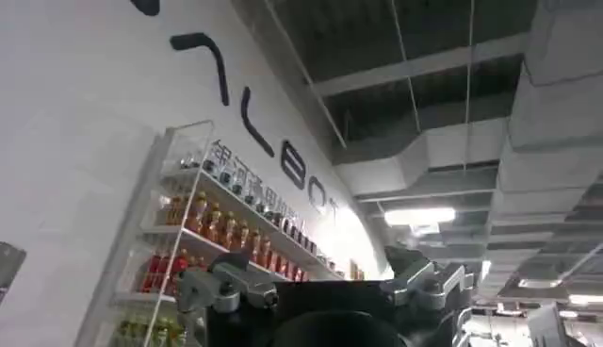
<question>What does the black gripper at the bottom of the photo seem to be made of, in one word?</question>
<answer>Metal</answer>
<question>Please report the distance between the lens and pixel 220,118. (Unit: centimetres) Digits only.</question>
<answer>192</answer>
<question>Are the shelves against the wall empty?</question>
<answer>No, the shelves are stocked with rows of bottles.</answer>
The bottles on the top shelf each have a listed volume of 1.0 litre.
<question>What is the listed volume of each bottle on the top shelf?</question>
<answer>Each bottle on the top shelf has a listed volume of 1.0 litre.</answer>
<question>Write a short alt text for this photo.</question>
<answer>A gripper's view looking up at shelves of colorful drinks beside a white wall with large dark lettering, under an industrial ceiling.</answer>
